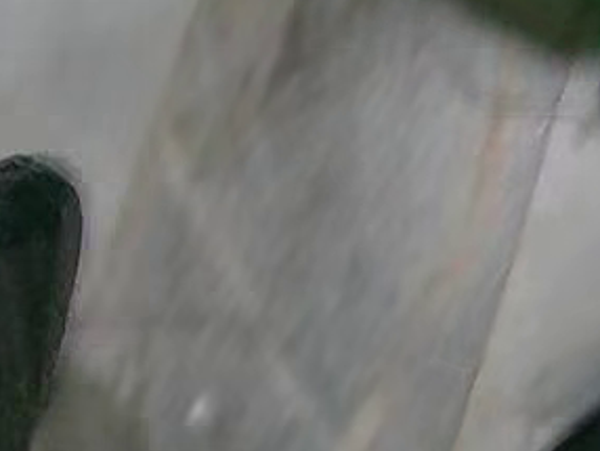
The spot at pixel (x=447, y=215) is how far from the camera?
Approx. 73.9 cm.
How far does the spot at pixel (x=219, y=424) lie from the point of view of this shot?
Approx. 70.7 cm.
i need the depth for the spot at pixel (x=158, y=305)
Approx. 68.7 cm.
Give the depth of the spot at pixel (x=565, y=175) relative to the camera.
Approx. 76.3 cm.
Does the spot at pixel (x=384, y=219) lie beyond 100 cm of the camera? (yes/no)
No.
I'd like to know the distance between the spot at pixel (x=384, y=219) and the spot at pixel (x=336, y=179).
Approx. 5.4 cm.
